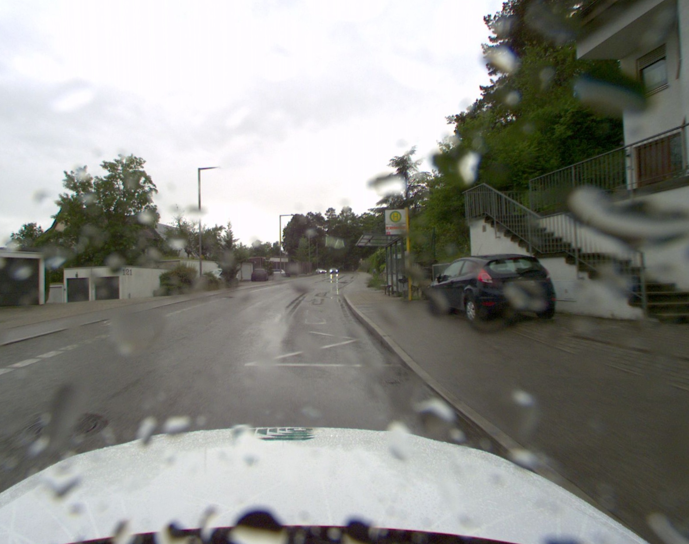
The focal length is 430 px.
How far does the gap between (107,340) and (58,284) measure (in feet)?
89.0

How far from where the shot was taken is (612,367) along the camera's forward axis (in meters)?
6.19

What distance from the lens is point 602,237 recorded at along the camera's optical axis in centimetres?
1105

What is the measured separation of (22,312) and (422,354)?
1441cm

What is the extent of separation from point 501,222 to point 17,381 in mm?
11802

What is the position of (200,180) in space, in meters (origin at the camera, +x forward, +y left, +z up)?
(26.79, 9.52, 5.89)

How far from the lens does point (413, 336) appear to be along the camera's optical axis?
852 centimetres

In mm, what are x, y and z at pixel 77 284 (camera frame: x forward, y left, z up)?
(29109, 20002, -923)

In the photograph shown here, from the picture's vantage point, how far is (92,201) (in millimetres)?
34442

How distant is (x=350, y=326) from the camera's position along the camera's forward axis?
11.0 m

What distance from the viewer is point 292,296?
75.5 feet

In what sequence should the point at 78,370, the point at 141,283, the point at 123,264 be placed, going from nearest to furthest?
the point at 78,370, the point at 141,283, the point at 123,264

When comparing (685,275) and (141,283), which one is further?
(141,283)

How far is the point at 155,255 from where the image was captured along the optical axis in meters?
40.5

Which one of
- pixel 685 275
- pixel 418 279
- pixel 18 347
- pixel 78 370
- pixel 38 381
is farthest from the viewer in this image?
pixel 418 279

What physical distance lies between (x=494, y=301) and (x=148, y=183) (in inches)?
1372

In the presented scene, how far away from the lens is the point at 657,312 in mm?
8696

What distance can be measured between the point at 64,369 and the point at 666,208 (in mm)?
11355

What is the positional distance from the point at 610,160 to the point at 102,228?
3627 centimetres

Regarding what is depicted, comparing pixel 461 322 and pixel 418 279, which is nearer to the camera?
pixel 461 322

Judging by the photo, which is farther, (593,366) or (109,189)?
(109,189)

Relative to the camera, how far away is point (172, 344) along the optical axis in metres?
8.10

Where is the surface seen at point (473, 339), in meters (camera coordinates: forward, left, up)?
(8.24, -2.21, -1.19)
